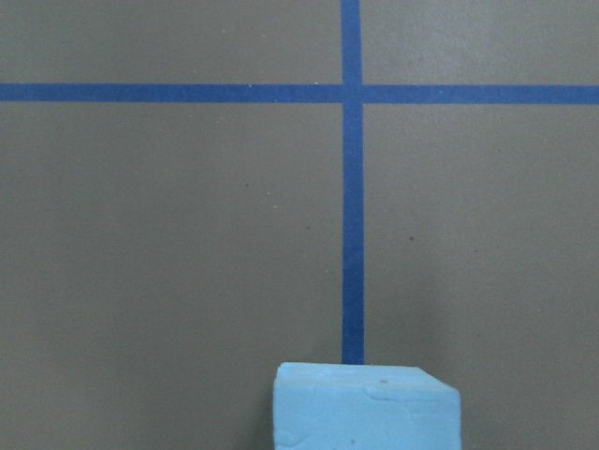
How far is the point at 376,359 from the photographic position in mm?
195

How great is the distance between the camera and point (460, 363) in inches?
7.65

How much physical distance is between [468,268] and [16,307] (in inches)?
8.42

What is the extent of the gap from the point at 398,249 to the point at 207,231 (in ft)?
0.30

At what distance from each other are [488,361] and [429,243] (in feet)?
0.19

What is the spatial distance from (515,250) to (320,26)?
0.15 metres

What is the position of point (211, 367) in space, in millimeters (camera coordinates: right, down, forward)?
(-40, 66, 197)

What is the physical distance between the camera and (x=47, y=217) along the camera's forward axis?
8.32 inches

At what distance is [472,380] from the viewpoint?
0.19 meters

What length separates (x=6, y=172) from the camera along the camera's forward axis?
0.22 metres

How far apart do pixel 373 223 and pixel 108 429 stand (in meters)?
0.15

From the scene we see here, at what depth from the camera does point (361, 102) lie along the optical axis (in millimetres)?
216

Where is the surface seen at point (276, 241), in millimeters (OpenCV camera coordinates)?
(-11, 9, 206)

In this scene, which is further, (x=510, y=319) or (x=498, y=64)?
(x=498, y=64)

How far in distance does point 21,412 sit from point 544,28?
31.4 centimetres

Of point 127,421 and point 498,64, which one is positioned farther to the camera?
point 498,64

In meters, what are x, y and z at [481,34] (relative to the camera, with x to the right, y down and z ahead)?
(0.093, -0.096, 0.220)

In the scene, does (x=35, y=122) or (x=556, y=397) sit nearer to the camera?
(x=556, y=397)

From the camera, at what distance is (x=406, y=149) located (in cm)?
21.1

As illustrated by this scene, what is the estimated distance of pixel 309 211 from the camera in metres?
0.21

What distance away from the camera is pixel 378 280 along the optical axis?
20.1cm
